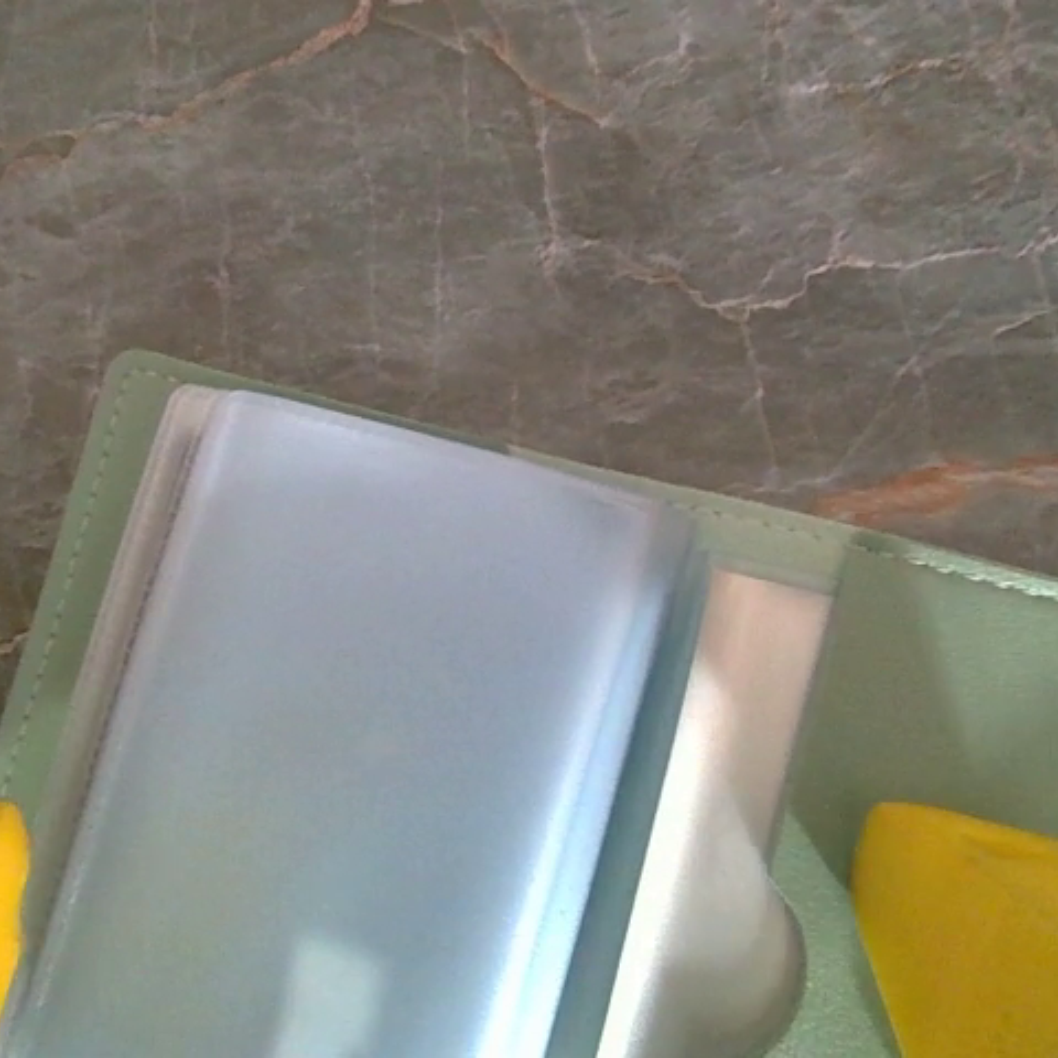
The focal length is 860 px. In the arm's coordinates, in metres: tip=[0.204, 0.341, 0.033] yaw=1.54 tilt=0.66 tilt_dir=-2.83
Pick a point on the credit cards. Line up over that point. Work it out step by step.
Credit cards: at (366, 728)
Where the gripper would land: (448, 842)
Gap right in the image ≈ -0.009 m
Gap up in the image ≈ 0.012 m
Image right, in the arm's axes = (cos(yaw), sin(yaw)) = (cos(1.54), sin(1.54)) = (0.031, 1.000)
Image up, in the arm's axes = (-sin(yaw), cos(yaw)) = (-1.000, 0.031)
Move = gap right × image right + gap up × image up = -0.009 × (0.031, 1.000) + 0.012 × (-1.000, 0.031) = (-0.012, -0.009) m
Target = tip + move = (0.204, 0.341) + (-0.012, -0.009) = (0.192, 0.332) m
Length of the move = √((-0.012)² + (-0.009)²) = 0.015 m
Lined up already (within 0.02 m)? 0.015 < 0.02, so yes
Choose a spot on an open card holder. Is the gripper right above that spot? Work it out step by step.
Open card holder: at (984, 706)
Where the gripper would land: (448, 842)
Gap right in the image ≈ 0.061 m
Gap up in the image ≈ 0.014 m
Image right, in the arm's axes = (cos(yaw), sin(yaw)) = (cos(1.54), sin(1.54)) = (0.031, 1.000)
Image up, in the arm's axes = (-sin(yaw), cos(yaw)) = (-1.000, 0.031)
Move = gap right × image right + gap up × image up = 0.061 × (0.031, 1.000) + 0.014 × (-1.000, 0.031) = (-0.012, 0.061) m
Target = tip + move = (0.204, 0.341) + (-0.012, 0.061) = (0.192, 0.402) m
Length of the move = √((-0.012)² + 0.061²) = 0.062 m
Lined up (within 0.02 m)? 0.062 ≥ 0.02, so no
